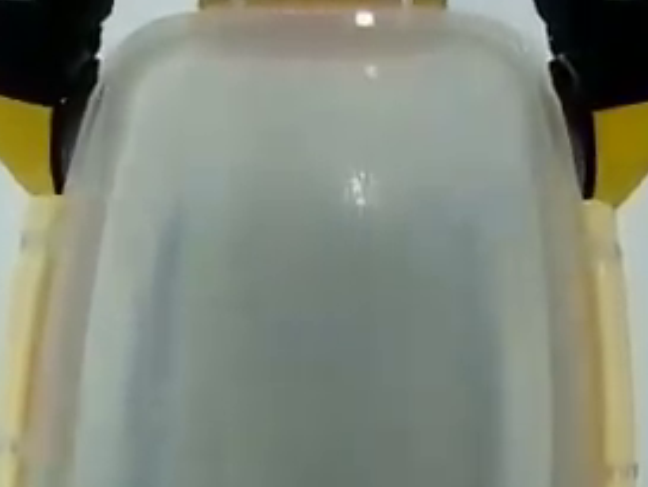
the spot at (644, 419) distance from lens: 137mm
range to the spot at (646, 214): 167mm
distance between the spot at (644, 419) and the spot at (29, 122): 196mm
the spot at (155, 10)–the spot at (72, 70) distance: 156mm
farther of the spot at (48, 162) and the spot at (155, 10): the spot at (155, 10)
